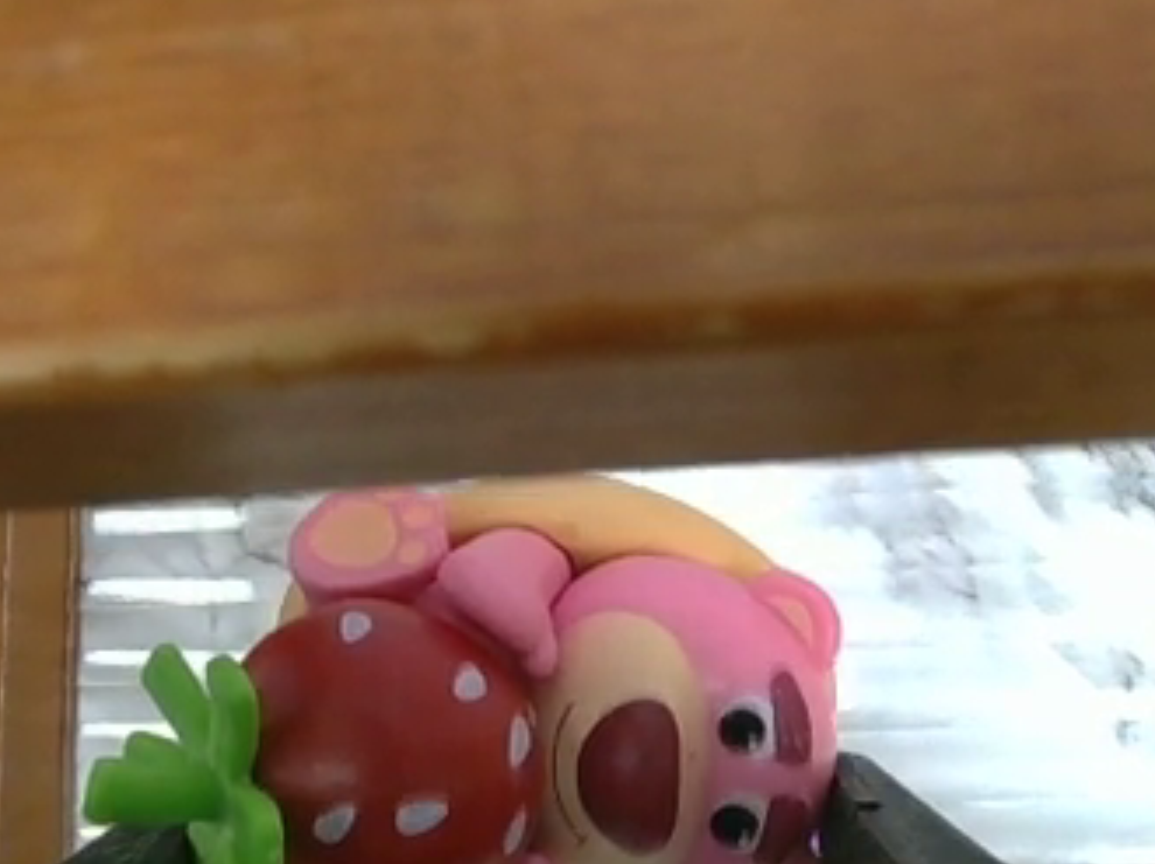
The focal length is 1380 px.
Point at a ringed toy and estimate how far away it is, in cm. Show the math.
Position in the image: (526, 729)
Edges: (166, 720), (834, 720)
Span in pixels = 834 − 166 = 668 px
Actual span ≈ 6.2 cm
Depth = focal length × actual span / span in pixels = 1380 × 6.2 / 668 = 12.8 cm
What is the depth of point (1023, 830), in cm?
17.9
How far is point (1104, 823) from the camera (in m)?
0.178
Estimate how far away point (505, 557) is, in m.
0.129
